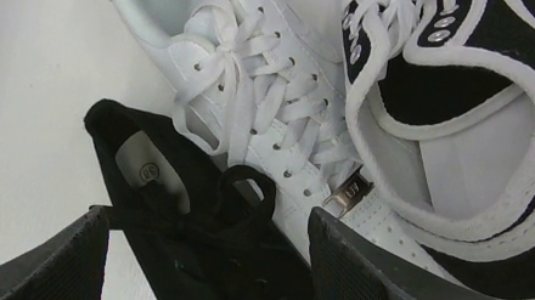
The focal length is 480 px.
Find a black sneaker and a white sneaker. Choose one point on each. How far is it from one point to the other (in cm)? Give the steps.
Black sneaker: pixel (231, 284), depth ≈ 23.5 cm
White sneaker: pixel (245, 66), depth ≈ 21.7 cm
Offset in the image plane ≈ 10.5 cm
Depth offset = 23.5 − 21.7 = 1.8 cm
Distance = √(offset in the image plane² + depth offset²) = √(10.5² + 1.8²) = 10.7 cm
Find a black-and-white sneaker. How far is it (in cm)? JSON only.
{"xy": [474, 118], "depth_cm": 20.0}
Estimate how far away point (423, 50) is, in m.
0.191
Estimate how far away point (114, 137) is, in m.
0.293
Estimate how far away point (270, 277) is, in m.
0.240
